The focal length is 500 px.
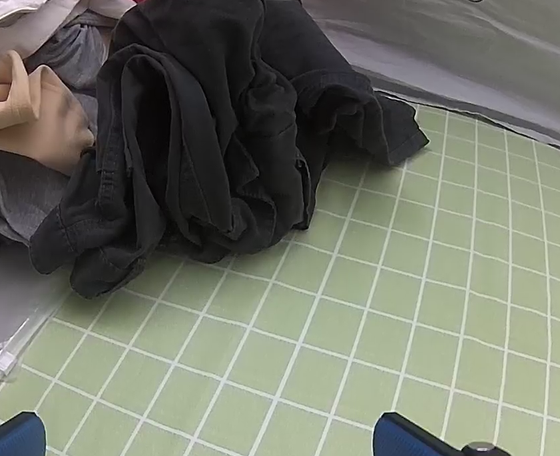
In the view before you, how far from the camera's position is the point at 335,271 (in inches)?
15.00

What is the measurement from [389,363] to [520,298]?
0.14 meters

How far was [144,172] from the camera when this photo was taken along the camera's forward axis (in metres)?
0.32

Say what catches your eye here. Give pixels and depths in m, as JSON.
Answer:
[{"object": "mat", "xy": [443, 321], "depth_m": 0.350}]

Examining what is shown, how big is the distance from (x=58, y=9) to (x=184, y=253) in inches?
9.59

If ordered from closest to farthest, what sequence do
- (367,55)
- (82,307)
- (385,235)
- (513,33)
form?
(82,307) < (385,235) < (513,33) < (367,55)

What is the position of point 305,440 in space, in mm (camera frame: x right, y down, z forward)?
(18, 128, 281)

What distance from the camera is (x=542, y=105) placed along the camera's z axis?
531mm

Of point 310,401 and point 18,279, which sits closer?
point 310,401

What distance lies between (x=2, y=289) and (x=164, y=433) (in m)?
0.18

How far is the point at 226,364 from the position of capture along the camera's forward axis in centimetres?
31.8

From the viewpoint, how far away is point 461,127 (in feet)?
1.80

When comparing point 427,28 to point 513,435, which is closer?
point 513,435

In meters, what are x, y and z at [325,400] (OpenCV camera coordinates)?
(0.031, 0.109, 0.302)

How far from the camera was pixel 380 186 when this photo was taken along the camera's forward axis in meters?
0.46

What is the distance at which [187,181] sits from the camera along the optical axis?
319 mm

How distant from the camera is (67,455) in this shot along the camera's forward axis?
26.0cm

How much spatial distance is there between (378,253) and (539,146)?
0.30m
